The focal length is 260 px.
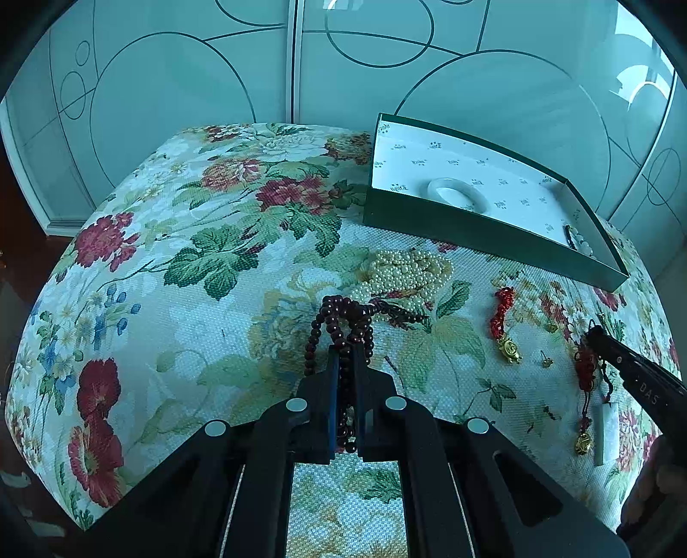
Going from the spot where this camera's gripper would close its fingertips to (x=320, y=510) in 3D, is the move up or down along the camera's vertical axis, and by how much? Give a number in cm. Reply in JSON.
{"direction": "down", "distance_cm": 7.3}

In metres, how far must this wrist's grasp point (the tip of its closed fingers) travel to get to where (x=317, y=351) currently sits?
0.019

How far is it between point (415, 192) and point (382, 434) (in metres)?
0.228

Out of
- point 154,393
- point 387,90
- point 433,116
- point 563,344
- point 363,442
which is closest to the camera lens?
point 363,442

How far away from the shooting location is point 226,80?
301 mm

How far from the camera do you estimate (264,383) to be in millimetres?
129

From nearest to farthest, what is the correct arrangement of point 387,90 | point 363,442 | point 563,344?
point 363,442, point 563,344, point 387,90

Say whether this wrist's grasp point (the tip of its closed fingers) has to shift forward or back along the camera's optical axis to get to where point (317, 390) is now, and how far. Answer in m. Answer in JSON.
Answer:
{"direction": "back", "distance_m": 0.041}

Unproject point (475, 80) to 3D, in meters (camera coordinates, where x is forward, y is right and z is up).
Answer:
(0.266, 0.193, 0.309)

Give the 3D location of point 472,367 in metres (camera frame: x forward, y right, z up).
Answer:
(0.145, 0.078, -0.049)

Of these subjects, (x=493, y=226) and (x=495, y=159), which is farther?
(x=495, y=159)

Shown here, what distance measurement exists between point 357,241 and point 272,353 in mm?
102

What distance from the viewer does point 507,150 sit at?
0.297 m

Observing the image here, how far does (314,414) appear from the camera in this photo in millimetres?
77

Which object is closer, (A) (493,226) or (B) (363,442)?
(B) (363,442)

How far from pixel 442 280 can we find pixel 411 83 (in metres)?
0.321

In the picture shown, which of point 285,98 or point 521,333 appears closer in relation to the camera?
point 521,333

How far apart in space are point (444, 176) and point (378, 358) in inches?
9.18

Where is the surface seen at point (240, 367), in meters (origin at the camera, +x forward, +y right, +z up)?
(0.132, -0.058, -0.044)

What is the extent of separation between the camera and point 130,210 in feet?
0.659

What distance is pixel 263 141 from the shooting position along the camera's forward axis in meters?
0.294

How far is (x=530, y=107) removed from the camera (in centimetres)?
26.9

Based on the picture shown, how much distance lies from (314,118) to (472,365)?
410mm

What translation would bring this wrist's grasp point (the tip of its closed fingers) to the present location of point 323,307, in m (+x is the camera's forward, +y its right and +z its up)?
(0.003, -0.011, 0.024)

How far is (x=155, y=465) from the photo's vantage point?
89 mm

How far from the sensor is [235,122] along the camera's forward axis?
0.369 m

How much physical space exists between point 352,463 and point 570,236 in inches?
13.85
